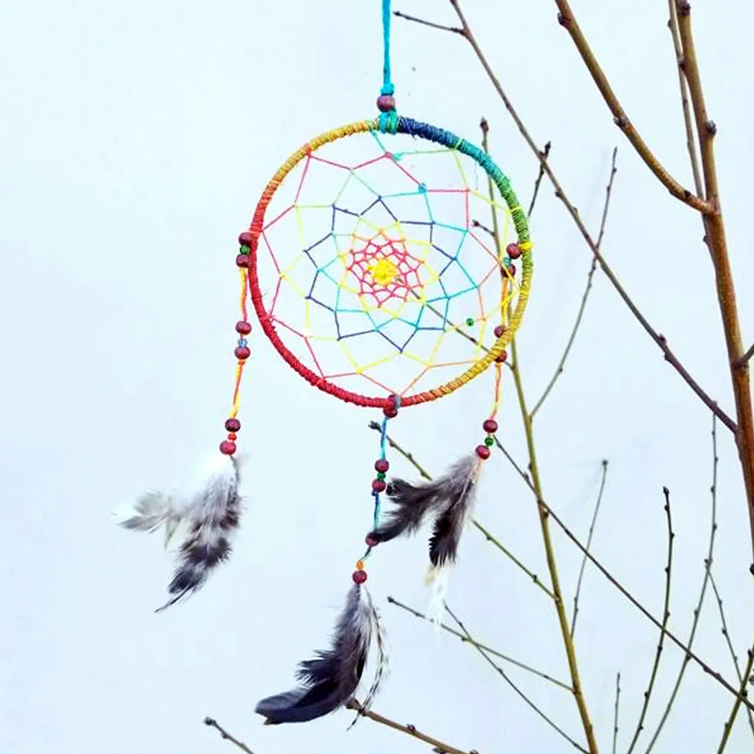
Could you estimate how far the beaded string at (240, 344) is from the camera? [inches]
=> 30.9 inches.
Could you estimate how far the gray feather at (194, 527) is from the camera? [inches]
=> 31.6 inches.
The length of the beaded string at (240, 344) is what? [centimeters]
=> 11.8 centimeters.
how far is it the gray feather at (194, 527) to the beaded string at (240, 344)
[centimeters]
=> 10.4 centimeters.
